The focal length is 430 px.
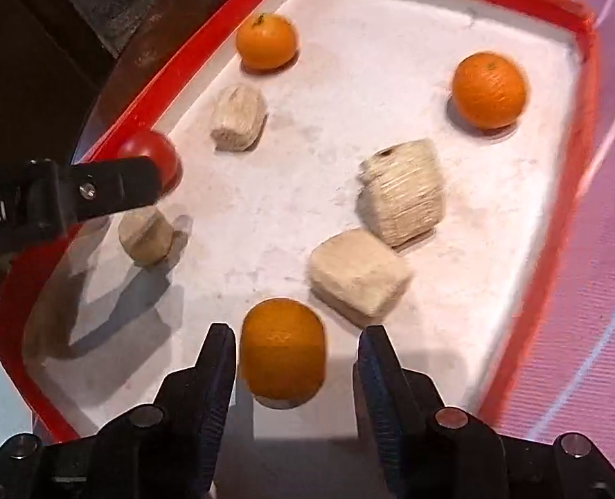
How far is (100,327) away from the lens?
181 mm

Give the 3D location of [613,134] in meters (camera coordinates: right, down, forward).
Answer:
(0.150, -0.053, 0.164)

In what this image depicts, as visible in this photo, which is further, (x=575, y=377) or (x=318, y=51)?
(x=318, y=51)

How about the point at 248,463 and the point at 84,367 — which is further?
the point at 84,367

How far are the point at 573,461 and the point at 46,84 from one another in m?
1.135

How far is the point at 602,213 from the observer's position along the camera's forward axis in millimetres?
151

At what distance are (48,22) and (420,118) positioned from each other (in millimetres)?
486

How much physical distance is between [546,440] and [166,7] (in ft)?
1.468

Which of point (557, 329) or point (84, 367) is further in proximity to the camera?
point (84, 367)

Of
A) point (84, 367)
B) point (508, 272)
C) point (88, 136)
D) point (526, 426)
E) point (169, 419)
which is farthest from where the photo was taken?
point (88, 136)

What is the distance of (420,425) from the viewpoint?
0.080m

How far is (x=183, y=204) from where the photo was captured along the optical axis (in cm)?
19.9

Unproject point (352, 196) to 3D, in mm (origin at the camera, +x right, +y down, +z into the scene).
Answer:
(19, -23, 180)

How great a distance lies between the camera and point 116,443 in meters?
0.069

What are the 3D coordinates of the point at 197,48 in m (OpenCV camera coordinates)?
(-0.062, -0.114, 0.217)

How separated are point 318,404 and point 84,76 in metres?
0.541

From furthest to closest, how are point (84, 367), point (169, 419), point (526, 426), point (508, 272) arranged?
point (84, 367) > point (508, 272) > point (526, 426) > point (169, 419)

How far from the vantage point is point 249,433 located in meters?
0.148

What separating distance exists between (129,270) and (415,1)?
225mm

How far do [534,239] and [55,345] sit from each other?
223mm

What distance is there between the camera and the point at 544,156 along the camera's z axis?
0.167m

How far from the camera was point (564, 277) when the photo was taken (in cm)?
14.6

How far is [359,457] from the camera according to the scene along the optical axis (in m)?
0.136
